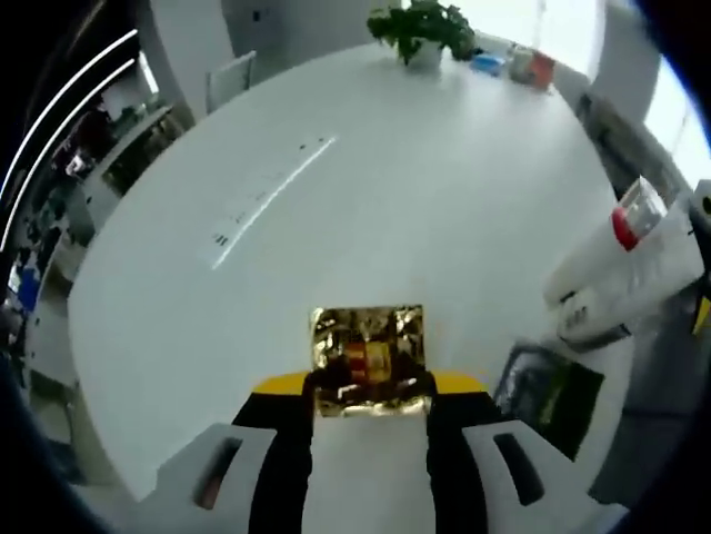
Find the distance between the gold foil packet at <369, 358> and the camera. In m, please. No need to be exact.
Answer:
I'd estimate 0.12 meters.
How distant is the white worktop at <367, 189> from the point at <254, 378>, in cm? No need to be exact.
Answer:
About 25 centimeters, straight-line.
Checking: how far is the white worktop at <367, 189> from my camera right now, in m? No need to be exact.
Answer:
0.29 meters from the camera.
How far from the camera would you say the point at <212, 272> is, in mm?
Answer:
About 255 millimeters.
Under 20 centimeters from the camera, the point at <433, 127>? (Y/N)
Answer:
N.
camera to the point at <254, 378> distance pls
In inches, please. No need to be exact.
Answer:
Somewhere near 8 inches.
